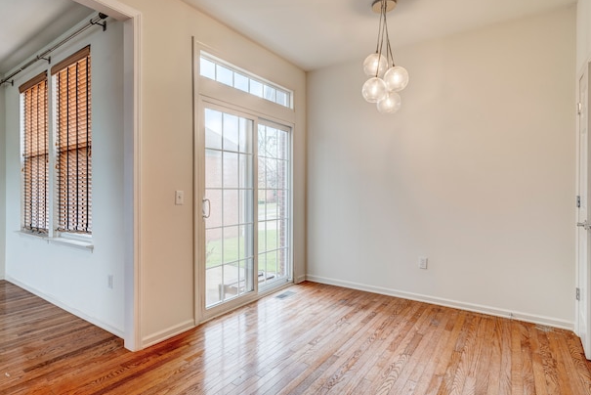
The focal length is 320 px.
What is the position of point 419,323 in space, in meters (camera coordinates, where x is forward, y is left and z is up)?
(2.97, -1.15, -1.17)

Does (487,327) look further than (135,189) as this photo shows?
Yes

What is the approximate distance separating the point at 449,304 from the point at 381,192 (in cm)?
140

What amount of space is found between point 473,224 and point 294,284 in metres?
2.21

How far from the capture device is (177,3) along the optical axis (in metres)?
2.66

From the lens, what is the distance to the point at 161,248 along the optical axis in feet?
8.38

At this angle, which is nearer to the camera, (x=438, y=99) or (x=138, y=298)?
(x=138, y=298)

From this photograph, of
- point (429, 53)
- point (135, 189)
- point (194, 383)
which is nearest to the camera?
point (194, 383)

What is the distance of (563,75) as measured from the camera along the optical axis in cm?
284

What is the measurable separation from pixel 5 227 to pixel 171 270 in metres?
3.53

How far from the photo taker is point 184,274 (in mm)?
2747

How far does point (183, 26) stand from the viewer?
271cm

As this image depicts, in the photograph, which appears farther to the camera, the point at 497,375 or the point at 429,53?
the point at 429,53

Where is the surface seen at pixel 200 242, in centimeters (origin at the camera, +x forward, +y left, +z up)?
(288, 87, -42)

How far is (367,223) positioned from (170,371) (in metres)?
2.60

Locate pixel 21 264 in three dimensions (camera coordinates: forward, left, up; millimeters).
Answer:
(4020, 3547, -866)

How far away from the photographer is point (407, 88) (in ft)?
11.6

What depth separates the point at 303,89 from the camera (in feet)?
14.1

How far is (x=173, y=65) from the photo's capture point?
2628 millimetres

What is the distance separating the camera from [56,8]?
9.11ft

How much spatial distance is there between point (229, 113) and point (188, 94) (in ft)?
1.78

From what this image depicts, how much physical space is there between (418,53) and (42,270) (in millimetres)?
4941

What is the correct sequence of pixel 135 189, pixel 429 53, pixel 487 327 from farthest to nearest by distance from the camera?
pixel 429 53 > pixel 487 327 > pixel 135 189
